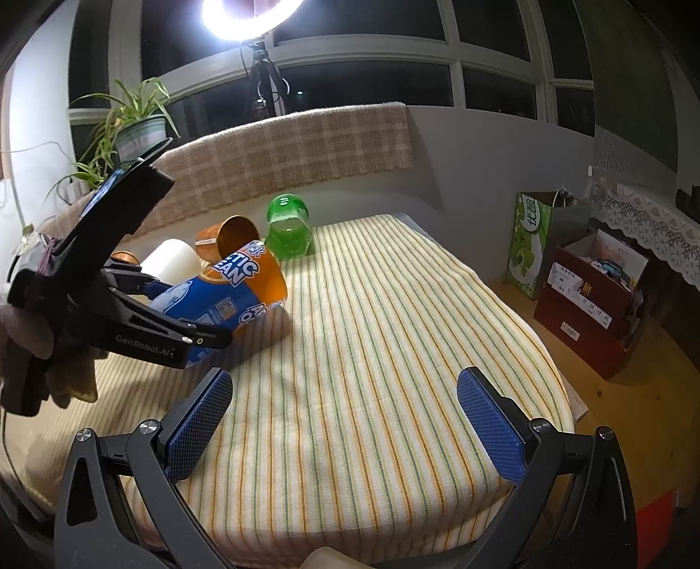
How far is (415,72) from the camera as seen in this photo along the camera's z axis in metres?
0.942

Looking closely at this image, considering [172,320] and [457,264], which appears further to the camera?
[457,264]

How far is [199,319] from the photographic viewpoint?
0.595ft

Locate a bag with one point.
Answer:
(532,245)

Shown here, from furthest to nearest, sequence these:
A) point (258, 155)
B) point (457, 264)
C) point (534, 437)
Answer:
point (258, 155) → point (457, 264) → point (534, 437)

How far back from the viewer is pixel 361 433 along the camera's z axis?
143mm

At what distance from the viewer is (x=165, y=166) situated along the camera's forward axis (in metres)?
0.351

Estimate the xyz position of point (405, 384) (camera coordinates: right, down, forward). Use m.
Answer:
(0.040, 0.062, 0.168)

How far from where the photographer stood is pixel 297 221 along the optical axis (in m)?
0.316

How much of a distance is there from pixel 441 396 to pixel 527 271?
1.855ft

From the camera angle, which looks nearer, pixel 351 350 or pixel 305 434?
pixel 305 434

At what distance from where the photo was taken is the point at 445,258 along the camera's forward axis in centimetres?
28.8

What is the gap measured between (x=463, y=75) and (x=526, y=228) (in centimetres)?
104.8

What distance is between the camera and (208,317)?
18.6cm

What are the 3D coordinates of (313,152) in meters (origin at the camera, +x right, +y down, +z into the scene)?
(-0.052, -0.231, 0.403)

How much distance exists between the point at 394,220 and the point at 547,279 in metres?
0.349

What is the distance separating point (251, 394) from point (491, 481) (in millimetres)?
165

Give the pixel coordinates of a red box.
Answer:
(599, 301)

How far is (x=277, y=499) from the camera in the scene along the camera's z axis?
11.1cm
